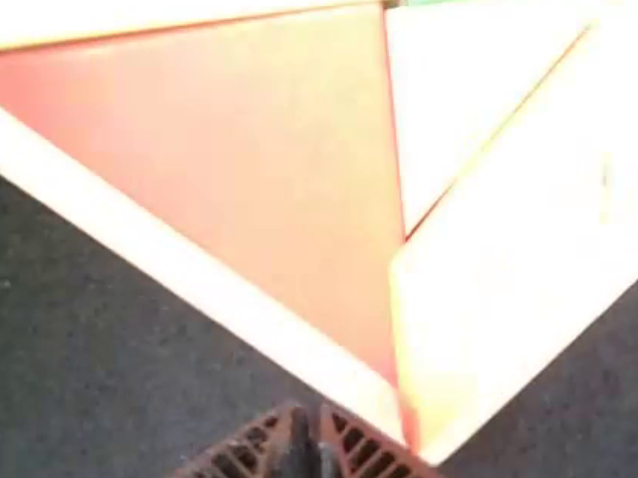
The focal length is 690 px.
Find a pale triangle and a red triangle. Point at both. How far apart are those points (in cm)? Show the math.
Pale triangle: pixel (467, 58), depth ≈ 10.9 cm
Red triangle: pixel (246, 132), depth ≈ 11.5 cm
Gap across the image ≈ 3.7 cm
Depth gap = 11.5 − 10.9 = 0.6 cm
Total distance = √(gap across the image² + depth gap²) = √(3.7² + 0.6²) = 3.7 cm
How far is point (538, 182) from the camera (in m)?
0.12
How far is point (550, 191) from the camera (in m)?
0.12
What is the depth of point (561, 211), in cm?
11.9
